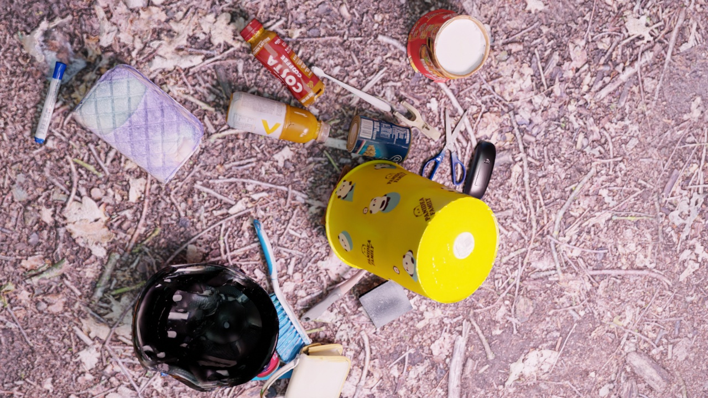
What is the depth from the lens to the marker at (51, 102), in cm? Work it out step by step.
Edge pixels: (61, 62), (38, 143)
Physical size across the view ≈ 14.5 cm
Size in pixels = √((61 − 38)² + (143 − 62)²) = 84 px
Focal length ≈ 510 px
Distance from the camera = focal length × physical size / size in pixels = 510 × 14.5 / 84 = 88.0 cm
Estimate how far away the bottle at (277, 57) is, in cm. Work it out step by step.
Edge pixels: (246, 25), (317, 99)
Physical size across the view ≈ 18.5 cm
Size in pixels = √((317 − 246)² + (99 − 25)²) = 103 px
Distance from the camera = focal length × physical size / size in pixels = 510 × 18.5 / 103 = 91.6 cm
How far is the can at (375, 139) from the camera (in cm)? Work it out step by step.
Edge pixels: (348, 131), (410, 146)
Physical size across the view ≈ 12.4 cm
Size in pixels = √((410 − 348)² + (146 − 131)²) = 64 px
Distance from the camera = focal length × physical size / size in pixels = 510 × 12.4 / 64 = 98.8 cm
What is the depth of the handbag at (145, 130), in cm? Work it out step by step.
Edge pixels: (91, 87), (189, 158)
Physical size across the view ≈ 21.1 cm
Size in pixels = √((189 − 91)² + (158 − 87)²) = 121 px
Distance from the camera = focal length × physical size / size in pixels = 510 × 21.1 / 121 = 88.9 cm
